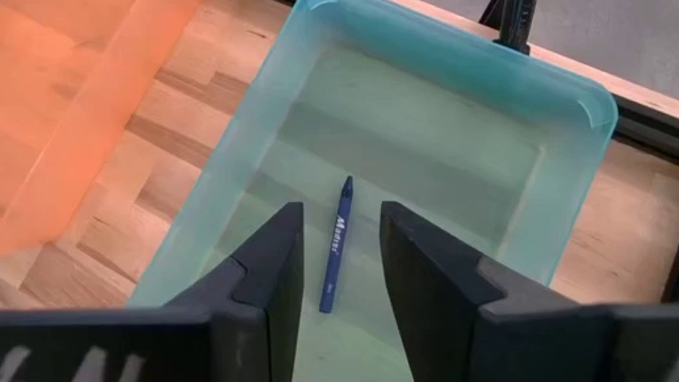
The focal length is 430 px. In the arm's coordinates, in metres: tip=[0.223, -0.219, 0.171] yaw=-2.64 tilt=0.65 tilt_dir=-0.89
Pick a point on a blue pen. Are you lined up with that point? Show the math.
Blue pen: at (340, 229)
Spot straight below the gripper: (359, 248)
Gap right in the picture ~ -0.012 m
Gap up in the picture ~ 0.012 m
Picture right, in the arm's axes = (cos(yaw), sin(yaw)) = (cos(-2.64), sin(-2.64)) = (-0.877, -0.481)
Picture up, in the arm's axes = (-sin(yaw), cos(yaw)) = (0.481, -0.877)
Move = gap right * picture right + gap up * picture up = -0.012 * (-0.877, -0.481) + 0.012 * (0.481, -0.877) = (0.016, -0.005) m
Target = tip + move = (0.223, -0.219) + (0.016, -0.005) = (0.239, -0.224) m
Length of the move = sqrt(0.016**2 + (-0.005)**2) = 0.017 m
Lined up (within 0.02 m)? 0.017 < 0.02, so yes
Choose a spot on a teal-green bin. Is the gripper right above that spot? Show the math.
Teal-green bin: at (395, 101)
Spot straight below the gripper: (359, 248)
Gap right in the picture ~ 0.028 m
Gap up in the picture ~ 0.102 m
Picture right, in the arm's axes = (cos(yaw), sin(yaw)) = (cos(-2.64), sin(-2.64)) = (-0.877, -0.481)
Picture up, in the arm's axes = (-sin(yaw), cos(yaw)) = (0.481, -0.877)
Move = gap right * picture right + gap up * picture up = 0.028 * (-0.877, -0.481) + 0.102 * (0.481, -0.877) = (0.025, -0.103) m
Target = tip + move = (0.223, -0.219) + (0.025, -0.103) = (0.248, -0.322) m
Length of the move = sqrt(0.025**2 + (-0.103)**2) = 0.106 m
Lined up (within 0.02 m)? 0.106 >= 0.02, so no
